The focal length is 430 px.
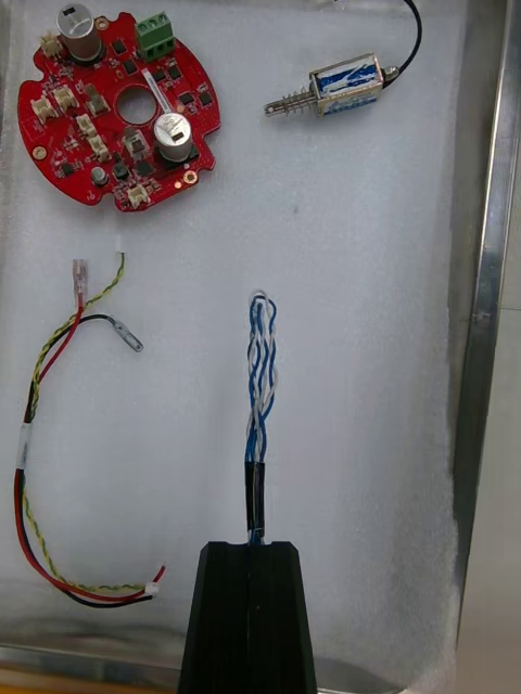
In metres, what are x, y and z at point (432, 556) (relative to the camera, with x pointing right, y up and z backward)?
(0.082, -0.096, -0.193)

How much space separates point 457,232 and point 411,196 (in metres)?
0.03

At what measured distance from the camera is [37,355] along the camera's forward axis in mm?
213

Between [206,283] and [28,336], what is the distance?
9.3 cm

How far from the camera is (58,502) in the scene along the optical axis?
0.699ft

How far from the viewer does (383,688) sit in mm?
186

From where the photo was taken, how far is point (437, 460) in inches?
7.61

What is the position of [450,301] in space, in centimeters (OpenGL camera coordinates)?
(9.3, 2.1, -19.9)

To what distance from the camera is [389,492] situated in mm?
205

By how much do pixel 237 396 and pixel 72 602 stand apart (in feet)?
0.42

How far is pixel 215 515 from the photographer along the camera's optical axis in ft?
0.69

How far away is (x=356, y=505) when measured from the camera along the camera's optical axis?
0.676 ft

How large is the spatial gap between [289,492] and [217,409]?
0.05 metres

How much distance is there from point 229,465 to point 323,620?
8.8 centimetres

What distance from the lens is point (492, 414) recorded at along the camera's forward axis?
21.0 cm

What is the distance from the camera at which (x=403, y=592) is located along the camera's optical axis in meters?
0.20

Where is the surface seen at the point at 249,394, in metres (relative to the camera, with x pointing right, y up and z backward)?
(-0.001, -0.023, -0.208)

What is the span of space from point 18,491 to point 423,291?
0.729 ft
